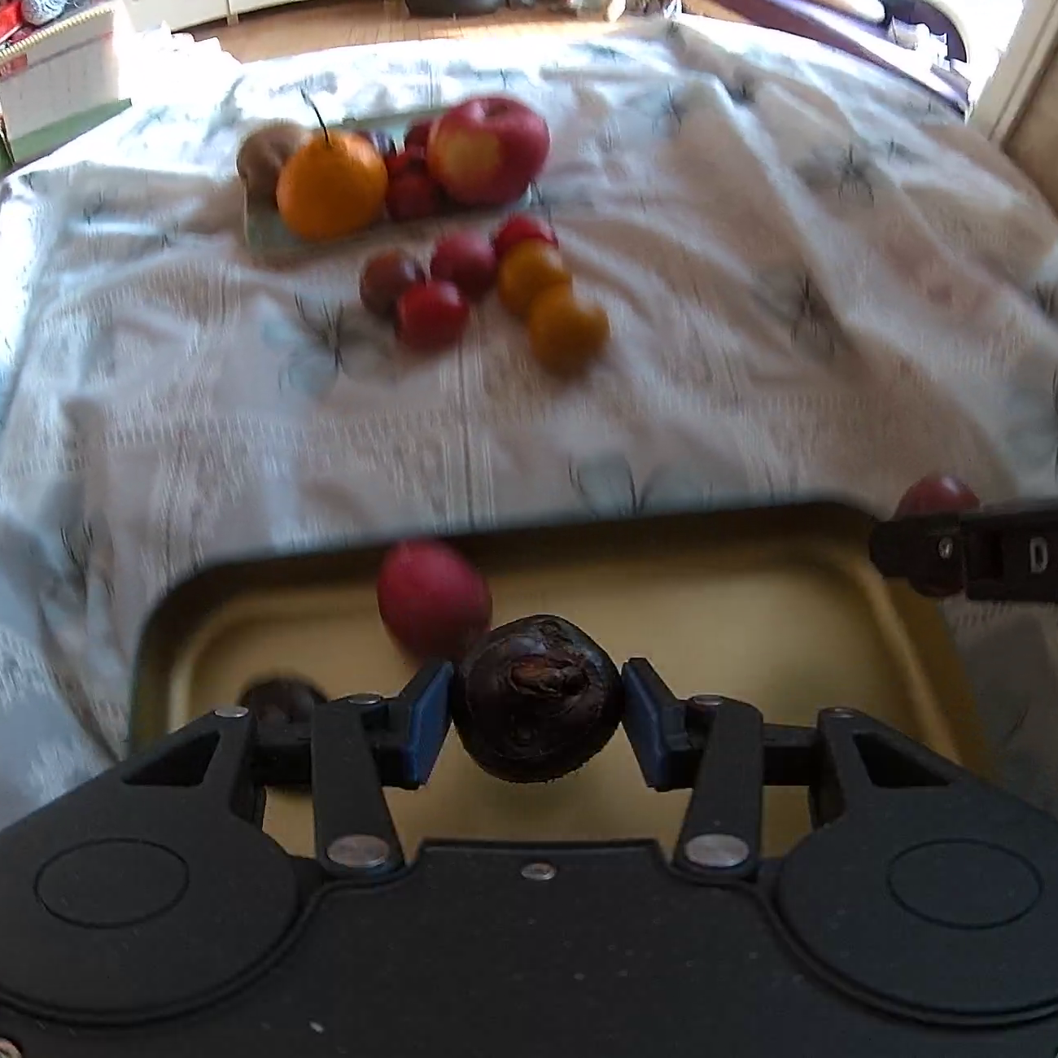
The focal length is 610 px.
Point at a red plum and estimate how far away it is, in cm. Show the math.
Pixel: (431, 599)
Opposite edges: (391, 635), (467, 561)
Size in pixels = sqrt((467 - 391)^2 + (635 - 561)^2) = 106 px
Actual size ≈ 3.7 cm
Depth = focal length * actual size / size in pixels = 610 * 3.7 / 106 = 21.3 cm
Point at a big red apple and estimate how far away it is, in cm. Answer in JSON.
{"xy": [489, 151], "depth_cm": 30.2}
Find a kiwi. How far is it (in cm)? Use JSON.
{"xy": [263, 154], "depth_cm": 31.0}
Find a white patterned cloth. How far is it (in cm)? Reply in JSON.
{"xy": [699, 366], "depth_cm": 29.0}
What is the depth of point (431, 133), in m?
0.313
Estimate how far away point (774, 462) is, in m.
0.269
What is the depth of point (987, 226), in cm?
31.3
